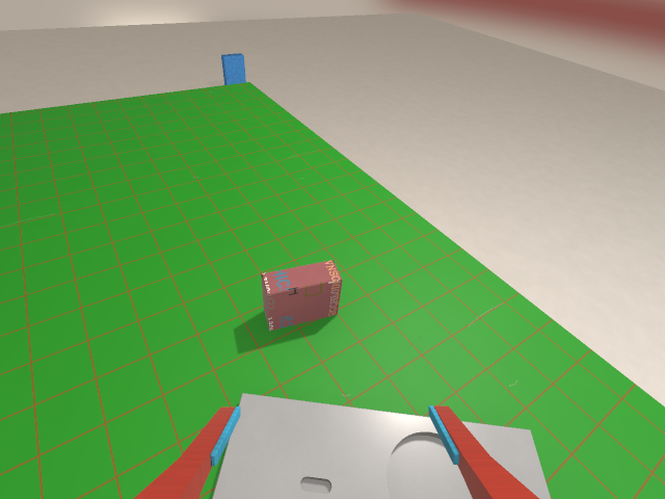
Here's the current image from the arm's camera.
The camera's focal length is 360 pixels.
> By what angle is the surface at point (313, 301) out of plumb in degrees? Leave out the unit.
0
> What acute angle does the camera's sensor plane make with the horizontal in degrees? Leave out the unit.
47
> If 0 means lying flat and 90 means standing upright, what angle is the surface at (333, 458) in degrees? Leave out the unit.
0
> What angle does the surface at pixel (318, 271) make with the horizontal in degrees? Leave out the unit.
0
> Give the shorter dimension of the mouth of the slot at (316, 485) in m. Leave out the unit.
0.006
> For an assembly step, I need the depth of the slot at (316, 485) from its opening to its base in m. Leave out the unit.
0.003
